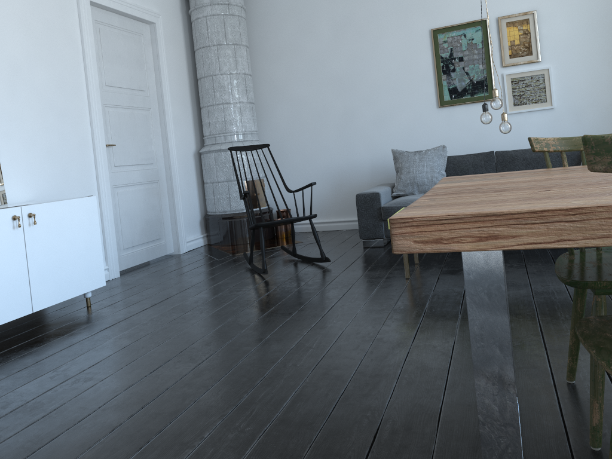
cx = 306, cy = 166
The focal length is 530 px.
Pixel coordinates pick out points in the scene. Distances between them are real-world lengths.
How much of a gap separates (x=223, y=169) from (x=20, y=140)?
221cm

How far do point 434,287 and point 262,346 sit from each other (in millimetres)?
1183

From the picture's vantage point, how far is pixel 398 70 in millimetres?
5581

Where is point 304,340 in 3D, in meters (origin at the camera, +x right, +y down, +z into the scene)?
(-0.01, 0.80, 2.43)

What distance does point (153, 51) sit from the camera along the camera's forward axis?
17.5 feet

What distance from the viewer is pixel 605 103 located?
494 cm

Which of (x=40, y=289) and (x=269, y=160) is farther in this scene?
(x=269, y=160)

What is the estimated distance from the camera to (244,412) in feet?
5.86

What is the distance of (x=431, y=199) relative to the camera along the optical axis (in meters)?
1.17

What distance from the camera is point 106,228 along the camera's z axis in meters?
4.38

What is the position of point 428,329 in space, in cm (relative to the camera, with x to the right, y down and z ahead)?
(56, 74, 240)

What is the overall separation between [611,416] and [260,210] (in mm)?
3170

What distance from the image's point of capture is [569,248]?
65.9 inches

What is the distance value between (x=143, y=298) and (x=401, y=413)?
7.82 feet

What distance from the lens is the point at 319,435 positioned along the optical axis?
1.59m

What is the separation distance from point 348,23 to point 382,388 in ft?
14.9

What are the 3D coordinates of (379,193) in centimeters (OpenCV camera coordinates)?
(63, 23, 455)

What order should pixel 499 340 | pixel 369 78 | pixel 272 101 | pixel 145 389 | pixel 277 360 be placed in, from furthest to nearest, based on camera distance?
pixel 272 101
pixel 369 78
pixel 277 360
pixel 145 389
pixel 499 340

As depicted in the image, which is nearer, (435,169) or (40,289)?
(40,289)

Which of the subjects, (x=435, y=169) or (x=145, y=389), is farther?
(x=435, y=169)

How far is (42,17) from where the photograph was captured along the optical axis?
398cm

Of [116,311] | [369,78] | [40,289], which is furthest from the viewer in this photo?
[369,78]

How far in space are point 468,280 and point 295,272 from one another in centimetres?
288
